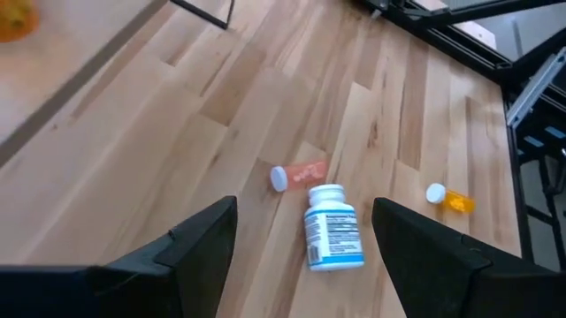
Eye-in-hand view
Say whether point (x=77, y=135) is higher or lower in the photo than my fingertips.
Higher

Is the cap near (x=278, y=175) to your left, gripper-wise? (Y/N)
Y

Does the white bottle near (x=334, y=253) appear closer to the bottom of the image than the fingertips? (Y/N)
Y

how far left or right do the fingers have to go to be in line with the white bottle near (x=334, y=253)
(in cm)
3.7 cm right

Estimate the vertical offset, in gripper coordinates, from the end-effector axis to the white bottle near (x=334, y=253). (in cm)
11.9 cm down

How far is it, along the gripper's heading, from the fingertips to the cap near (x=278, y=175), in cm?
About 18.8 cm

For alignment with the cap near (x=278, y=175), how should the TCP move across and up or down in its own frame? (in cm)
1.8 cm left, then 6.4 cm down

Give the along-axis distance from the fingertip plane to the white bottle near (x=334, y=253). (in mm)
About 129 mm

